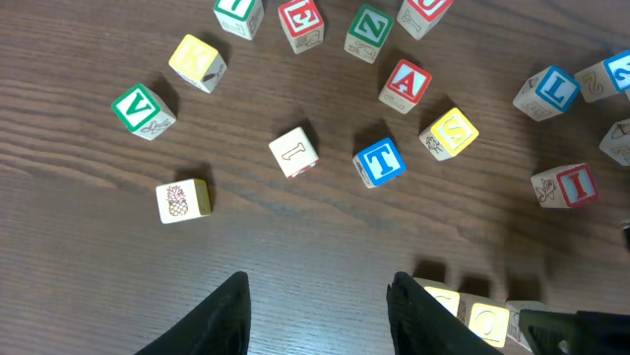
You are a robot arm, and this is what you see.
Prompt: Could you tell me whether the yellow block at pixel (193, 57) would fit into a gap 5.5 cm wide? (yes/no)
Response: Yes

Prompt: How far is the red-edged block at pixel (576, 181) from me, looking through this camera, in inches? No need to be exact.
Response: 10 in

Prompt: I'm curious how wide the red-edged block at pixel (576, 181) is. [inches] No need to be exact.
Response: 1 in

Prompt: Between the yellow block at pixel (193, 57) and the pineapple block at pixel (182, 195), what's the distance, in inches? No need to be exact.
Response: 4 in

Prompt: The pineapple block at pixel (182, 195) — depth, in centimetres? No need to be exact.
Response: 25 cm

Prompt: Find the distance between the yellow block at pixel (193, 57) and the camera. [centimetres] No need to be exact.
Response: 26 cm

